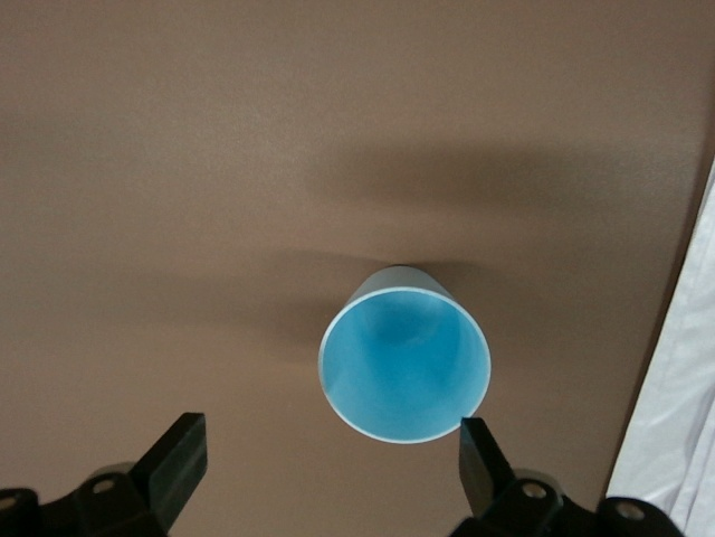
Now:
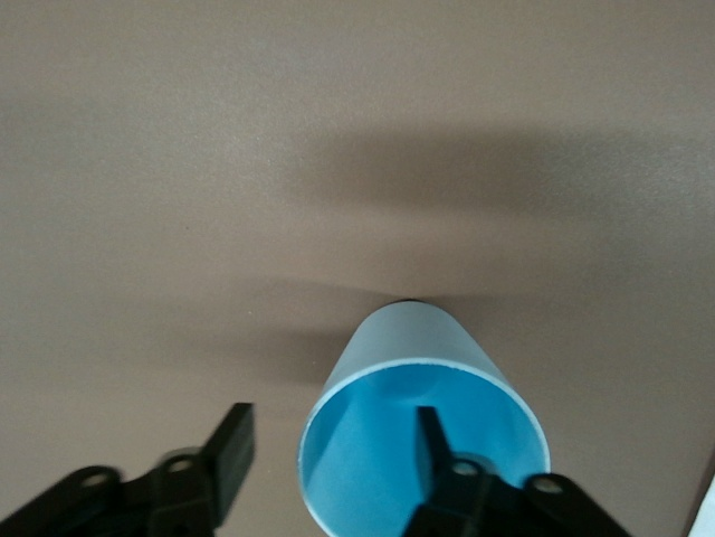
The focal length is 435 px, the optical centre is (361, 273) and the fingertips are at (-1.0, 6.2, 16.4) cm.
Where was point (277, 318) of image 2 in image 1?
[293, 281]
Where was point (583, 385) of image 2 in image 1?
[535, 331]
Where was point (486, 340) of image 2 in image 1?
[460, 296]
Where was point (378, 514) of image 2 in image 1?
[382, 418]
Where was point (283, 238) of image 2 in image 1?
[302, 219]
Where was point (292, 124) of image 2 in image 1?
[311, 132]
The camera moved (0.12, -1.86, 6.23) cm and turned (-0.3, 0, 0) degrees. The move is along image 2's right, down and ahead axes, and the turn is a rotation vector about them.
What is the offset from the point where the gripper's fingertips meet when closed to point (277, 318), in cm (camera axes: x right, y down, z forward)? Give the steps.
Same point in image 1: (293, 281)
Lens distortion: small
Without the rotation = (293, 281) rotated by (0.3, 0, 0) degrees = (293, 279)
Disparity in y = 279 - 318 = -39 px
Pixels from centre = 279 - 273 = 6 px
Depth = (focal length × move down - pixels from centre × move ahead) / disparity = (435 × (-1.86) - 6 × 6.23) / (-39) = (-809.1 - 37.38) / (-39) = -846.48 / (-39) = 21.7 cm
Right of the camera = (x - centre x) × depth / focal length = (277 - 361) × 21.7 / 435 = -4.2 cm
Down from the camera = (y - centre y) × depth / focal length = (318 - 273) × 21.7 / 435 = 2.2 cm
From the fingertips = (right, down, depth) - fingertips = (-4.2, 2.2, 21.7) - (-1.0, 6.2, 16.4) = (-3.2, -4.0, 5.3) cm
Is that point where the fingertips would close? no
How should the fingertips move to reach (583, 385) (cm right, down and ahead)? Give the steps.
Same point in image 1: (535, 331)
Lens distortion: small
Without the rotation = (535, 331) rotated by (0.3, 0, 0) degrees = (535, 329)
Disparity in y = 329 - 385 = -56 px
Pixels from centre = 329 - 273 = 56 px
Depth = (focal length × move down - pixels from centre × move ahead) / disparity = (435 × (-1.86) - 56 × 6.23) / (-56) = (-809.1 - 348.88) / (-56) = -1157.98 / (-56) = 20.7 cm
Right of the camera ≈ 10.7 cm
Down from the camera ≈ 5.4 cm
From the fingertips = (right, down, depth) - fingertips = (10.7, 5.4, 20.7) - (-1.0, 6.2, 16.4) = (11.7, -0.8, 4.3) cm
Is that point where the fingertips would close? no
